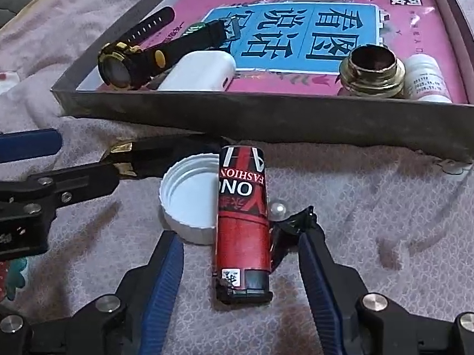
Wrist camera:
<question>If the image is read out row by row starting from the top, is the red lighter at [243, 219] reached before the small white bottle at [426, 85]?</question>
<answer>No</answer>
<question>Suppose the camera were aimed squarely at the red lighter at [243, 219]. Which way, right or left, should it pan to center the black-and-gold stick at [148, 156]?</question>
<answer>Left</answer>
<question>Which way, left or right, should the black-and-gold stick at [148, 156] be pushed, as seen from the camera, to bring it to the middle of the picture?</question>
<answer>Right</answer>
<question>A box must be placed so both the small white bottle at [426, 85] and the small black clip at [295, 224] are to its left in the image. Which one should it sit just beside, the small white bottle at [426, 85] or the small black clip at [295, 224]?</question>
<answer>The small white bottle</answer>
